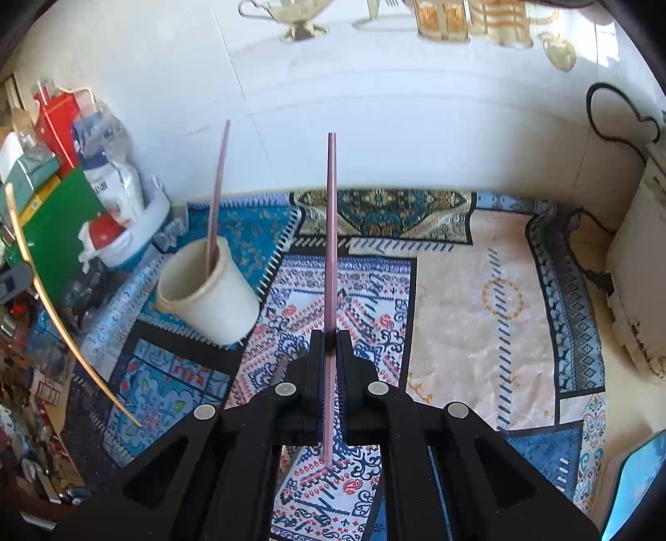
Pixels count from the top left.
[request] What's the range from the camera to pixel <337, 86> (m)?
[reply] 0.233 m.
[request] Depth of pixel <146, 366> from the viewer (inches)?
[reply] 11.1 in.
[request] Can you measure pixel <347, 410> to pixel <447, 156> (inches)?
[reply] 11.8 in.
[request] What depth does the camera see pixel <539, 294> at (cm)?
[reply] 22.6 cm.
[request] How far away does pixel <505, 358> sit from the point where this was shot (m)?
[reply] 0.200 m.
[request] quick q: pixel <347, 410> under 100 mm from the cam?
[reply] Yes.
